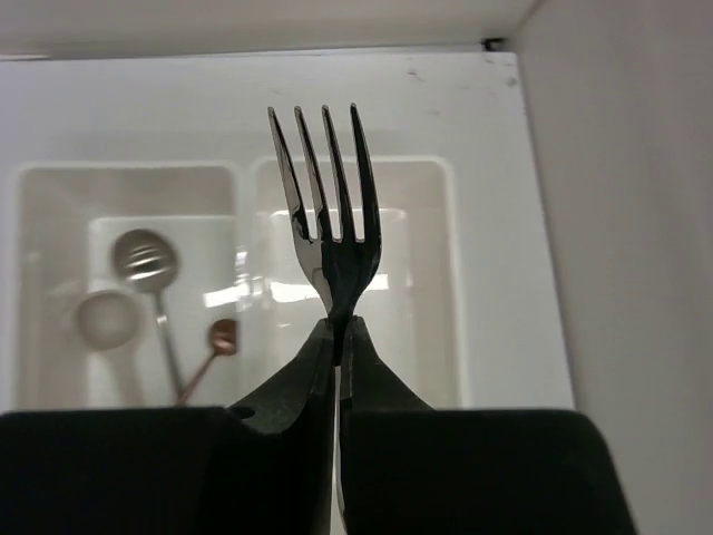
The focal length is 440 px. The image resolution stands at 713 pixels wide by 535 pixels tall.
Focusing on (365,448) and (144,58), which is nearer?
(365,448)

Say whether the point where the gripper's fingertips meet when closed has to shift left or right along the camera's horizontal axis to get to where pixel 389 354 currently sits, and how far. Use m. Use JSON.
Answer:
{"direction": "right", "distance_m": 0.032}

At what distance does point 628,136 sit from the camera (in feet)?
1.052

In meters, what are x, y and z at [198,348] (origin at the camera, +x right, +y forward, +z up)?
(-0.130, 0.357, -0.063)

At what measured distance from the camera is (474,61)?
17.10 inches

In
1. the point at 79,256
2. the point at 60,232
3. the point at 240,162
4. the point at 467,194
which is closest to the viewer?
the point at 60,232

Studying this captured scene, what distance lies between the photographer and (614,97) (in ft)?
1.082

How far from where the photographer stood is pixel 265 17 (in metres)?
0.371

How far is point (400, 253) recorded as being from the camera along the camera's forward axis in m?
0.392

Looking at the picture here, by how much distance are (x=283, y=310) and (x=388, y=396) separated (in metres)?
0.299

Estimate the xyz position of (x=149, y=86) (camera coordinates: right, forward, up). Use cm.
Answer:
(-18.4, 38.3, 16.2)

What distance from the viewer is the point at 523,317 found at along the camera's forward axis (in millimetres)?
407

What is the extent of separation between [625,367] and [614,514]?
1.235ft

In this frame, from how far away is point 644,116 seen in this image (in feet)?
1.000

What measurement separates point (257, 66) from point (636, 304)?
0.377 meters

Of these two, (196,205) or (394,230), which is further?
(394,230)

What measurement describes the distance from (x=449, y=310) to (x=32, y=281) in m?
0.275

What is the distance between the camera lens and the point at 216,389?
13.99 inches

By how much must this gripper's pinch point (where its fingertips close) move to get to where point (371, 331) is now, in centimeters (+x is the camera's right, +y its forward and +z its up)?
(1.6, 23.1, -3.3)

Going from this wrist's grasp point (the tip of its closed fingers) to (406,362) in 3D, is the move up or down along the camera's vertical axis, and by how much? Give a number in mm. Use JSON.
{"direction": "down", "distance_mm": 60}

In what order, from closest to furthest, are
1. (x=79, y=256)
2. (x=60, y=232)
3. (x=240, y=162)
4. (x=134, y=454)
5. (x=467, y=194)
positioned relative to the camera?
1. (x=134, y=454)
2. (x=60, y=232)
3. (x=79, y=256)
4. (x=240, y=162)
5. (x=467, y=194)

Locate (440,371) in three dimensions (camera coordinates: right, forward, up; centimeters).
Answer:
(6.3, 33.7, -7.7)

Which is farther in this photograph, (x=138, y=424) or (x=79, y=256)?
(x=79, y=256)

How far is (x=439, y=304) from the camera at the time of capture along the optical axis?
1.092ft

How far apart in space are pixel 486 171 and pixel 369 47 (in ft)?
0.542

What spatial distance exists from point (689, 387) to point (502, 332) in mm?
143

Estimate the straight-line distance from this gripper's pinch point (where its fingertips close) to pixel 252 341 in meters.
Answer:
0.144
